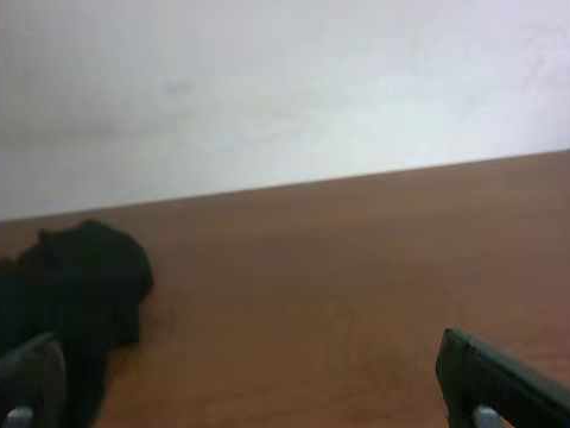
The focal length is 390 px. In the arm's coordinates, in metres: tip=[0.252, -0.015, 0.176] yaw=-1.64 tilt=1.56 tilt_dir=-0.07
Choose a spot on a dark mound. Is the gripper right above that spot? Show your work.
Dark mound: pixel (52, 299)
Going straight down, the gripper lands: below the picture
Error right in the picture ≈ -0.175 m
Error up in the picture ≈ 0.178 m
Picture right, in the arm's axes = (cos(yaw), sin(yaw)) = (cos(-1.64), sin(-1.64)) = (-0.069, -0.998)
Picture up, in the arm's axes = (-sin(yaw), cos(yaw)) = (0.998, -0.069)
Move = error right × picture right + error up × picture up = -0.175 × (-0.069, -0.998) + 0.178 × (0.998, -0.069) = (0.190, 0.162) m
New position = tip + move = (0.252, -0.015) + (0.190, 0.162) = (0.442, 0.147) m
Distance to move = √(0.190² + 0.162²) = 0.250 m
Lined up (within 0.02 m)? 0.250 ≥ 0.02, so no
